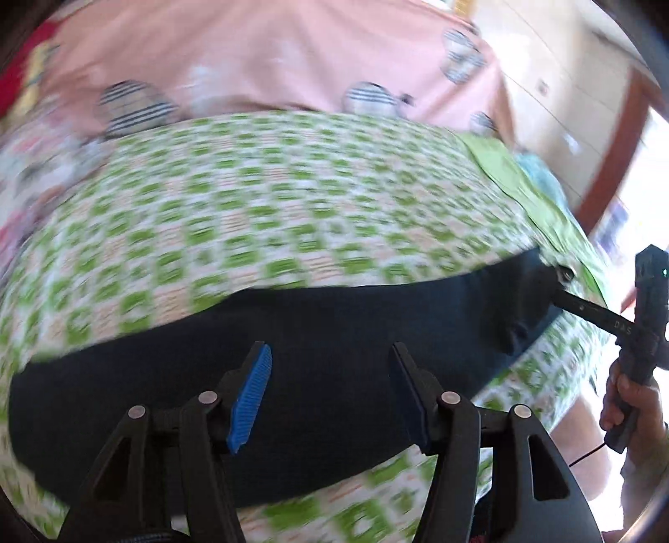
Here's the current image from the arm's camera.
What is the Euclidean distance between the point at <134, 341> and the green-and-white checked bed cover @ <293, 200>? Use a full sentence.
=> The point at <134, 341> and the green-and-white checked bed cover @ <293, 200> are 268 mm apart.
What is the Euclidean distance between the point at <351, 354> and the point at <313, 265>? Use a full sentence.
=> The point at <351, 354> and the point at <313, 265> are 112 mm apart.
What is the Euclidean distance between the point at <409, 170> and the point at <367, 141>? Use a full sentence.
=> The point at <409, 170> and the point at <367, 141> are 111 mm apart.
